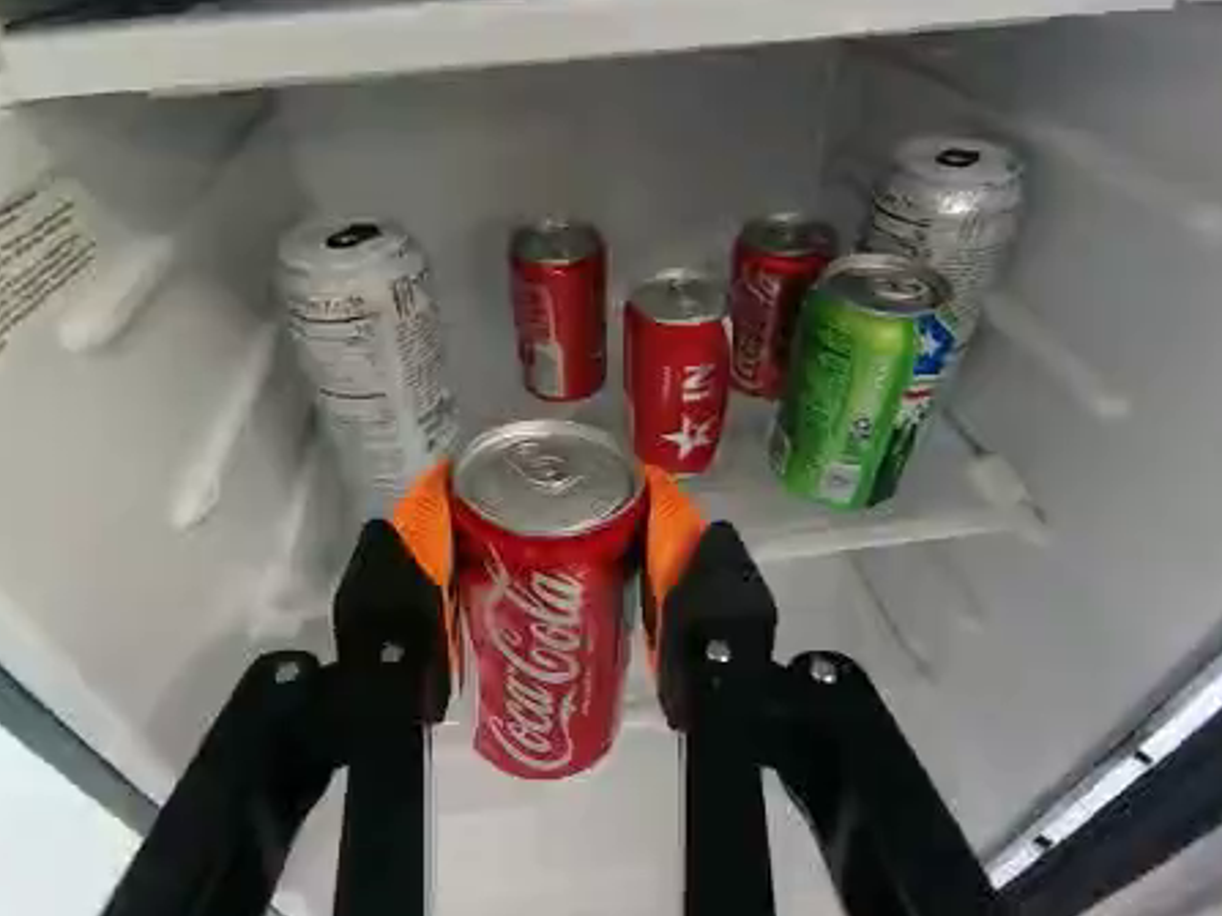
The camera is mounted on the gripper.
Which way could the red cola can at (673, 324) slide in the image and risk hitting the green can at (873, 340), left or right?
right
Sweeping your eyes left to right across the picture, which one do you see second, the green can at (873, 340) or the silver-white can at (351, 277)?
the green can
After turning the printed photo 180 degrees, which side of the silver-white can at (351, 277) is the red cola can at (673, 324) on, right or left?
left
